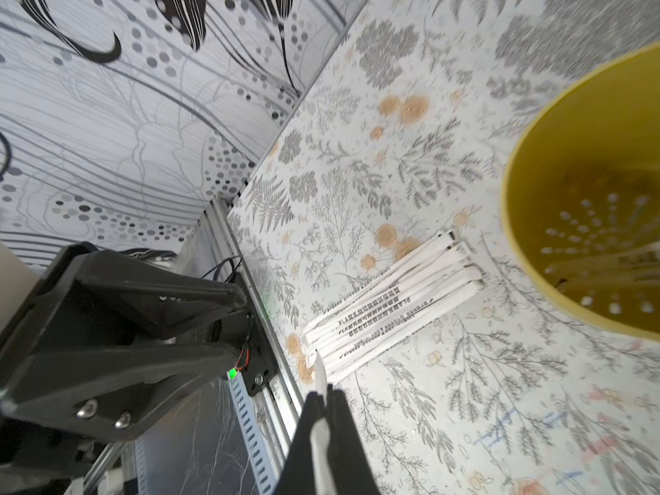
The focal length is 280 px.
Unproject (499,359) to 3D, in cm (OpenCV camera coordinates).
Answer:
(15.6, 9.7, 25.9)

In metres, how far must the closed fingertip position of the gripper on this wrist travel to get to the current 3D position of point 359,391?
0.27

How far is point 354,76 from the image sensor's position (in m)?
0.44

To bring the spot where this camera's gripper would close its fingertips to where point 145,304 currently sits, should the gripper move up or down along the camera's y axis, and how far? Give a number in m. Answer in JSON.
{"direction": "up", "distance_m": 0.020}

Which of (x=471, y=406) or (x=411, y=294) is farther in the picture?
(x=411, y=294)

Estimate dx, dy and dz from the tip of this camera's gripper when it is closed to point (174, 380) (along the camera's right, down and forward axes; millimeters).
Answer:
(-80, 14, 47)

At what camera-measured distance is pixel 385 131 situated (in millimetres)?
387

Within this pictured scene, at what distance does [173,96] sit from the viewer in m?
0.48

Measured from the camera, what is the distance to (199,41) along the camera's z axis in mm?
452

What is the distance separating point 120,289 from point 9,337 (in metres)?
0.04

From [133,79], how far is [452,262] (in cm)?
54.1

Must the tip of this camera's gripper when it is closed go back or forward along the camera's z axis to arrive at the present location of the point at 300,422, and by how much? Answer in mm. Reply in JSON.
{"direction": "back", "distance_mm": 18}

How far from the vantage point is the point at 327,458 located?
0.214 feet

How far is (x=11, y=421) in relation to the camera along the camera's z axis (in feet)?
0.37

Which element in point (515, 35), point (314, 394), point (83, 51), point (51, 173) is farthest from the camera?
point (51, 173)

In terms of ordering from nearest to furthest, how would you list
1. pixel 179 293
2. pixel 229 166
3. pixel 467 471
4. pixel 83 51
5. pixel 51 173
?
pixel 179 293, pixel 467 471, pixel 83 51, pixel 51 173, pixel 229 166

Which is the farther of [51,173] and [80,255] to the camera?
[51,173]

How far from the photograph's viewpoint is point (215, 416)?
1.589 feet

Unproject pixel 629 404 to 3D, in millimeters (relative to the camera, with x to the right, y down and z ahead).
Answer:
(219, 108, 207)

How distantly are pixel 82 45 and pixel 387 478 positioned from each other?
65.5 centimetres

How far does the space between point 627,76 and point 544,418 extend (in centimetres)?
23.3

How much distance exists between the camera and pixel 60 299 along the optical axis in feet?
0.42

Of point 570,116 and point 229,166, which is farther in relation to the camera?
point 229,166

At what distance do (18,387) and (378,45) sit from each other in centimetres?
50.7

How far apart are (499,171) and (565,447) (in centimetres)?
23.1

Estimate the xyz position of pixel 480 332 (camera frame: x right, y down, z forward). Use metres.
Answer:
(0.146, 0.077, 0.273)

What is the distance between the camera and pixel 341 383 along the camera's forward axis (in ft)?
1.16
